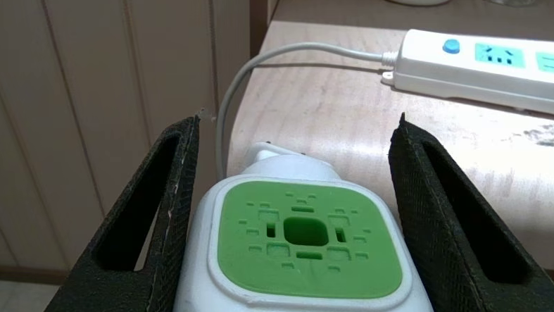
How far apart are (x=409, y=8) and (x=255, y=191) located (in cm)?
43.0

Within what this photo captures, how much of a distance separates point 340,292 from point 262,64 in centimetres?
30.6

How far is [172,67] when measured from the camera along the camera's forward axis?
673 millimetres

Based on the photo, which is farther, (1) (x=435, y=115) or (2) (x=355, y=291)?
(1) (x=435, y=115)

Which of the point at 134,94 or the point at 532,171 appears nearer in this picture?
the point at 532,171

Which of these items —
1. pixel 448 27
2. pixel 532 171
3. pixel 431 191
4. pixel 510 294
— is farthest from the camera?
pixel 448 27

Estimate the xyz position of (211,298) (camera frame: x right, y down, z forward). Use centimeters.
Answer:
(-1.1, 2.4, 7.7)

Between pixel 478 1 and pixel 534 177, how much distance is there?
281mm

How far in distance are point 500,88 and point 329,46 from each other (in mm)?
126

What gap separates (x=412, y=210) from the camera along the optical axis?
106 mm

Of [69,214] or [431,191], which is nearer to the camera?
[431,191]

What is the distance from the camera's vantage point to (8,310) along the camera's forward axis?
96.6 centimetres

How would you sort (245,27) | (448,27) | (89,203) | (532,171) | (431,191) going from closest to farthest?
(431,191) → (532,171) → (448,27) → (245,27) → (89,203)

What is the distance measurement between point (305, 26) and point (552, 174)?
0.245 metres

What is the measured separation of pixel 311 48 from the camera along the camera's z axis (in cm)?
36.2

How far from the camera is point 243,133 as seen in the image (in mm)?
296

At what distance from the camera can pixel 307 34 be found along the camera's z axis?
41.8 centimetres

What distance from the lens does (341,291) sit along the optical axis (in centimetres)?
7.9

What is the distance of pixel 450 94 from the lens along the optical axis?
332mm

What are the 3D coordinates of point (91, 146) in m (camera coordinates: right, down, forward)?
(-0.321, -0.017, 0.776)

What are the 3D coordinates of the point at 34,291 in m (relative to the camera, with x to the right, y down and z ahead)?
(-0.542, 0.303, 1.000)

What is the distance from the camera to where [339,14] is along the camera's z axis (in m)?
0.456

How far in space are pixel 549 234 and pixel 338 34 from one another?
23.7 cm
